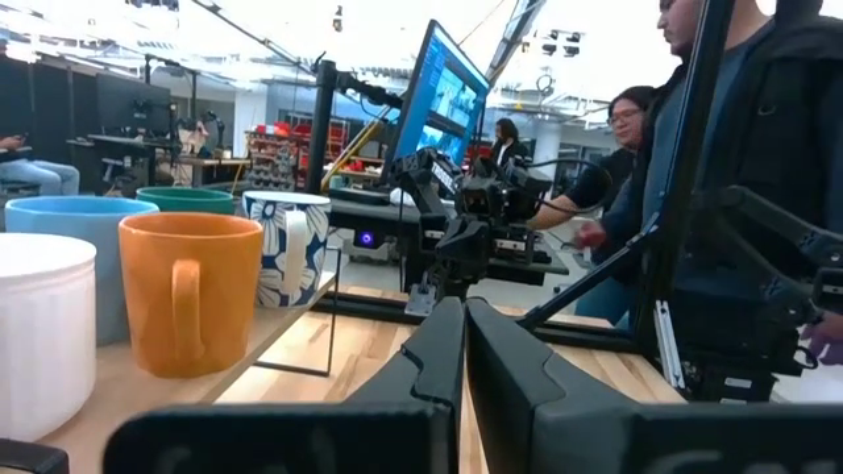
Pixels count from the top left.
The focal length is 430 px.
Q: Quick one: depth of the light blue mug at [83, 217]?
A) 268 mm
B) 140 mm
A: A
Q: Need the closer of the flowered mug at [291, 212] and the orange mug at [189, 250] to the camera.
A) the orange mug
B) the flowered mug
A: A
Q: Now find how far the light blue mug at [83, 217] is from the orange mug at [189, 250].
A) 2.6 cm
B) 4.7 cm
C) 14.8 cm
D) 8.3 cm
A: D
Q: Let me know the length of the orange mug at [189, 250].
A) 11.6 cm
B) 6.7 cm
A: A
